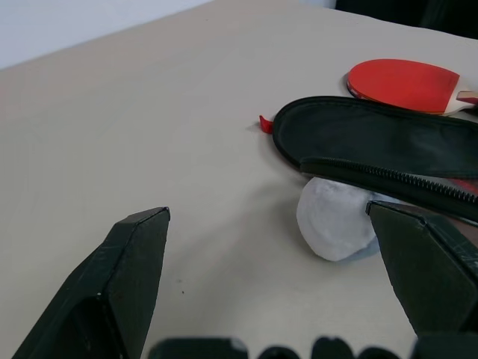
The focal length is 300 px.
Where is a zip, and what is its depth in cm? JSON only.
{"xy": [437, 197], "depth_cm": 11.2}
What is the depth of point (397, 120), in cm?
34.0
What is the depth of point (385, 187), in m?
0.122
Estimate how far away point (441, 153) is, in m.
0.297
